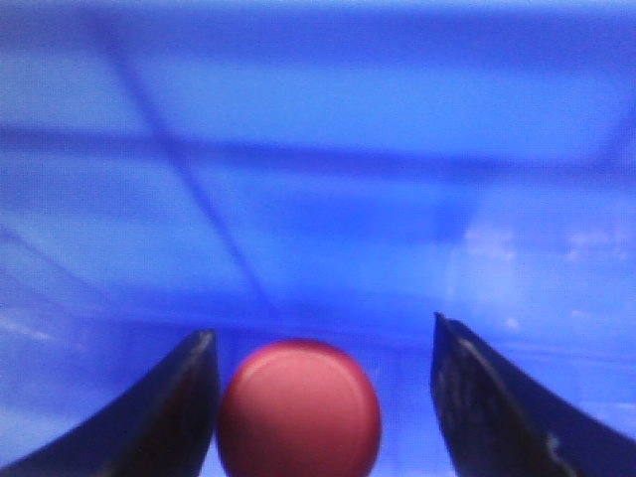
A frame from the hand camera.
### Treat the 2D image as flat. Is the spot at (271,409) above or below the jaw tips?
Below

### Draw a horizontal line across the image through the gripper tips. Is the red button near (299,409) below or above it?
Below

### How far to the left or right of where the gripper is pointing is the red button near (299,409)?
Left by 0.6 cm

